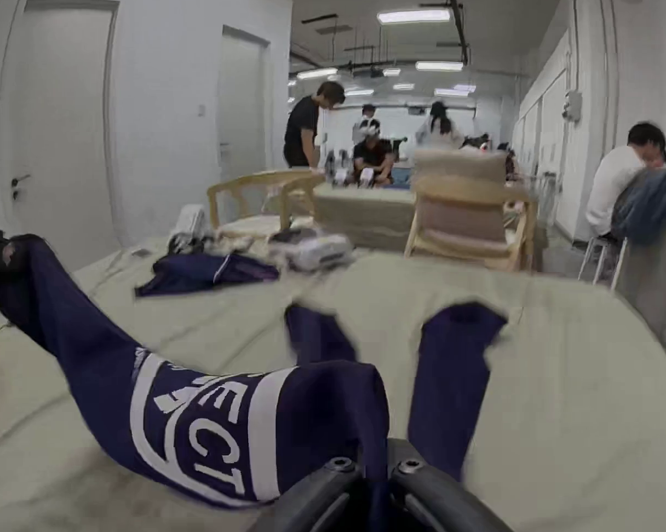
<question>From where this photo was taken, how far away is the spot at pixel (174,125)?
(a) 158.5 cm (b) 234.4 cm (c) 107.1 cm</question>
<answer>(b)</answer>
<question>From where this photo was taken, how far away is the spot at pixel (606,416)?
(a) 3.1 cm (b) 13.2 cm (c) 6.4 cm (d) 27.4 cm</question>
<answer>(d)</answer>
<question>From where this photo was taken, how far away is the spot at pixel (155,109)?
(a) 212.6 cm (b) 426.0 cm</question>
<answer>(a)</answer>
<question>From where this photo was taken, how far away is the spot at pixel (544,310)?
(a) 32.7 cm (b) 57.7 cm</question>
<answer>(b)</answer>
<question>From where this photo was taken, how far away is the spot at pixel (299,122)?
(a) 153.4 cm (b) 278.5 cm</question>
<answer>(b)</answer>
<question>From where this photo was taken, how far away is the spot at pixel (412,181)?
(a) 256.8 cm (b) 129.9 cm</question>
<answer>(b)</answer>
